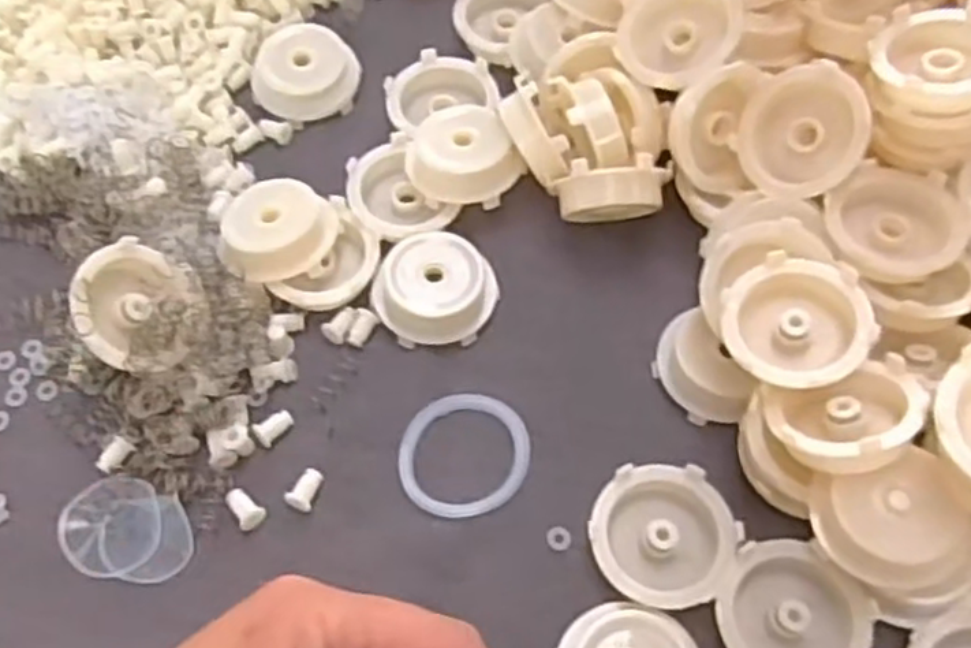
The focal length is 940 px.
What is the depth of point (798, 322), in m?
0.351
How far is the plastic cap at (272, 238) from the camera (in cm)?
42.0
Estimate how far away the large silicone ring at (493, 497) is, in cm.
38.9
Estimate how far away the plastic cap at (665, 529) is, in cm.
36.3
